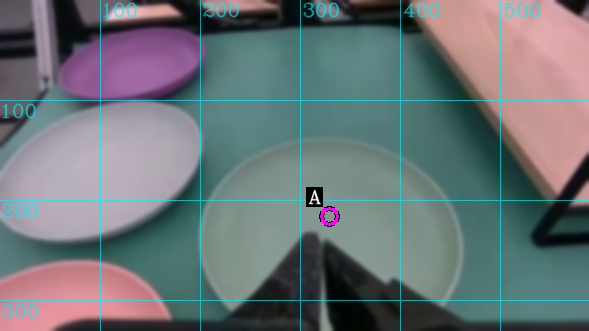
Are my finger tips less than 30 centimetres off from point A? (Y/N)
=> Y.
